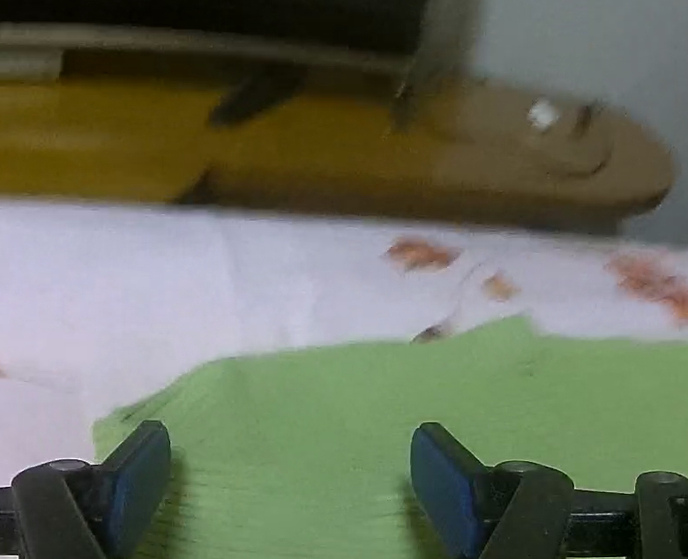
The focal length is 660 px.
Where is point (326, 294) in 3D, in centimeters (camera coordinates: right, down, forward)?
(-0.7, 0.6, 25.5)

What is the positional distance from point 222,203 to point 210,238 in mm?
292

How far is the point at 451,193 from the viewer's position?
612mm

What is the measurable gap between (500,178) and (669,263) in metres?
0.319

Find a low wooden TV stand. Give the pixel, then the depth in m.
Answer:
(116, 137), 0.566 m

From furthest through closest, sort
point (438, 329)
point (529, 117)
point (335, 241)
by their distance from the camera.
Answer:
point (529, 117) > point (335, 241) > point (438, 329)

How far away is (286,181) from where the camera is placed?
56.9 centimetres

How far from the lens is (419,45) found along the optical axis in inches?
27.92

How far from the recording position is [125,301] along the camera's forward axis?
0.224 metres

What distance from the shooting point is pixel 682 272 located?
340 millimetres

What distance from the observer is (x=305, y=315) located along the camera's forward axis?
9.49 inches

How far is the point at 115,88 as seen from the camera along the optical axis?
65.4 centimetres

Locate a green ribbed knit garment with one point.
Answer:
[469, 419]

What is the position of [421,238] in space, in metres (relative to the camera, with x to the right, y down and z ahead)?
(0.037, -0.019, 0.316)

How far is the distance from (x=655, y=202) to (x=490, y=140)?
0.225 meters

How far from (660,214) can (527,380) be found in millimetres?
1199

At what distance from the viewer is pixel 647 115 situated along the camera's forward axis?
1130 mm

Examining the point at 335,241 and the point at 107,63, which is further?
the point at 107,63
